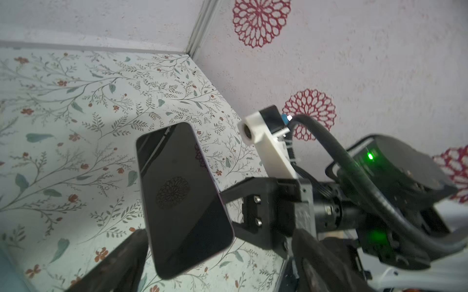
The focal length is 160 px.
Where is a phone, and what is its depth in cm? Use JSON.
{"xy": [181, 194], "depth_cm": 16.1}
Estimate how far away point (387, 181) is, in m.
0.14
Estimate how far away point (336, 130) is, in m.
0.54
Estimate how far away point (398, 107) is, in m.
0.44
